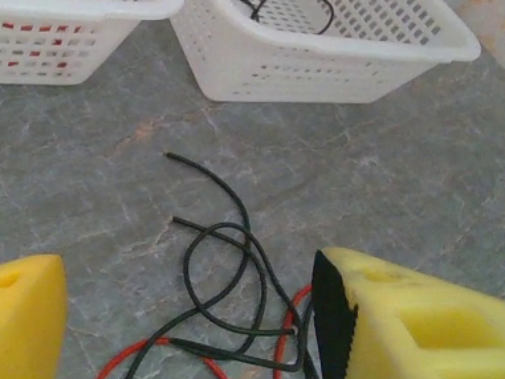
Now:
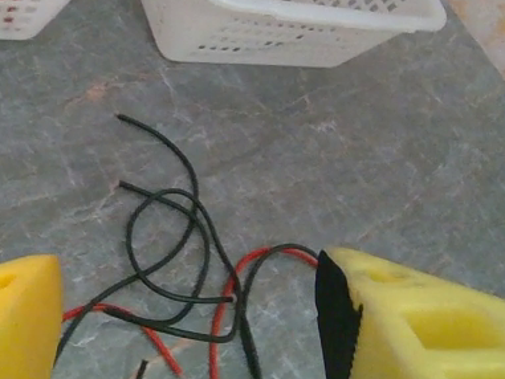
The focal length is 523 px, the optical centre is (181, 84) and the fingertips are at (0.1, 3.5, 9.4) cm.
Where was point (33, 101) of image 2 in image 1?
[86, 142]
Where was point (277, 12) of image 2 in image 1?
[315, 45]
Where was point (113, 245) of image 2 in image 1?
[171, 280]
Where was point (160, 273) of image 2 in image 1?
[219, 307]
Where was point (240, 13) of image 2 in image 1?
[280, 48]
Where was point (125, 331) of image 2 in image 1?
[188, 366]
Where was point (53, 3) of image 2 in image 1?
[103, 47]
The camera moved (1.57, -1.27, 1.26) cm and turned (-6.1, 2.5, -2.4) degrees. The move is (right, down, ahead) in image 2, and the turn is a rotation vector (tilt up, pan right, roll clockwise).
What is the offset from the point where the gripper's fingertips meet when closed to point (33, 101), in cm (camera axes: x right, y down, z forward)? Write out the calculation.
Match in image 1: (86, 142)
Lens distortion: small
With the camera's turn undone = (86, 142) rotated by (6.1, -2.5, 2.4) degrees = (62, 82)
Shift in x = 62 - 33 = 29 px
Pixels from centre = 62 - 181 = -119 px
Depth = (focal length * move right - pixels from centre * move ahead) / shift = (523 * 1.57 - (-119) * 1.26) / 29 = (821.11 - (-149.94)) / 29 = 971.05 / 29 = 33.5 cm
Right of the camera = (x - centre x) * depth / focal length = (33 - 181) * 33.5 / 523 = -9.5 cm
Down from the camera = (y - centre y) * depth / focal length = (101 - 84) * 33.5 / 523 = 1.1 cm
Offset = (right, down, depth) - fingertips = (-9.5, 1.1, 33.5) - (0.1, 3.5, 9.4) = (-9.6, -2.4, 24.1) cm
Between the fingers? no
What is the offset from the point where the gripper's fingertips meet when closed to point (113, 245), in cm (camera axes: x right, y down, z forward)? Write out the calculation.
Match in image 1: (171, 280)
Lens distortion: small
With the camera's turn undone = (171, 280) rotated by (6.1, -2.5, 2.4) degrees = (142, 218)
Shift in x = 142 - 113 = 29 px
Pixels from centre = 142 - 181 = -39 px
Depth = (focal length * move right - pixels from centre * move ahead) / shift = (523 * 1.57 - (-39) * 1.26) / 29 = (821.11 - (-49.14)) / 29 = 870.25 / 29 = 30.0 cm
Right of the camera = (x - centre x) * depth / focal length = (113 - 181) * 30.0 / 523 = -3.9 cm
Down from the camera = (y - centre y) * depth / focal length = (245 - 84) * 30.0 / 523 = 9.2 cm
Offset = (right, down, depth) - fingertips = (-3.9, 9.2, 30.0) - (0.1, 3.5, 9.4) = (-4.0, 5.7, 20.6) cm
Between the fingers? no
